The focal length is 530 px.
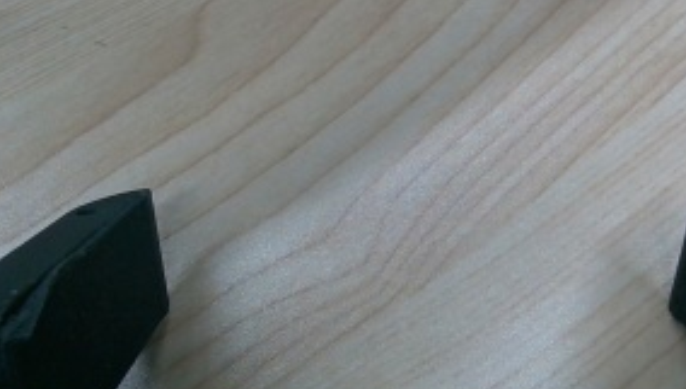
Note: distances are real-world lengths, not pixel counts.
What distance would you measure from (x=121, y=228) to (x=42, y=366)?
0.082ft

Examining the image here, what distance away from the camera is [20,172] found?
156 millimetres

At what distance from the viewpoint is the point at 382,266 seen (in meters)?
0.138

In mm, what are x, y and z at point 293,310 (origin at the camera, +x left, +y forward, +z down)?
(12, 134, 30)

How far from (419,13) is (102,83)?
0.340 feet

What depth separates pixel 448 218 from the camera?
5.62 inches

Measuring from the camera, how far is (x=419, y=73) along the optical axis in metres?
0.164

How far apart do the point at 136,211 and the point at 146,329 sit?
21 millimetres

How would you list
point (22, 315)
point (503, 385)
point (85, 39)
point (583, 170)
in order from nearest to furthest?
point (22, 315), point (503, 385), point (583, 170), point (85, 39)

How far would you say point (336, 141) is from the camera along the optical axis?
15.5cm

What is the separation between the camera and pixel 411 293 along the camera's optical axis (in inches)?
5.28

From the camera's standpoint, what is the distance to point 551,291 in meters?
0.132

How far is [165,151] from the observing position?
15.6cm

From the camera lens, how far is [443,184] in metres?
0.147

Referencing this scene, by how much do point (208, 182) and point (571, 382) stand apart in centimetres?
10.9

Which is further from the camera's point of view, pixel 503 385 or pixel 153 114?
pixel 153 114

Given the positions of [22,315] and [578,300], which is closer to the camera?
[22,315]

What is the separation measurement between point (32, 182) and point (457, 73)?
5.09 inches

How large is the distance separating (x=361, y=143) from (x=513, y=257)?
0.054 m

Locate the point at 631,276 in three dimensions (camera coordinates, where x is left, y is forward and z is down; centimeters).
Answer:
(-7.6, 13.3, 2.2)

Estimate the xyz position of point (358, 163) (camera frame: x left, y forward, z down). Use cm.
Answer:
(-0.5, 15.1, -0.9)

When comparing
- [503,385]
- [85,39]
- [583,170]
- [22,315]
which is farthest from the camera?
[85,39]

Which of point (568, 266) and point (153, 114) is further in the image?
point (153, 114)
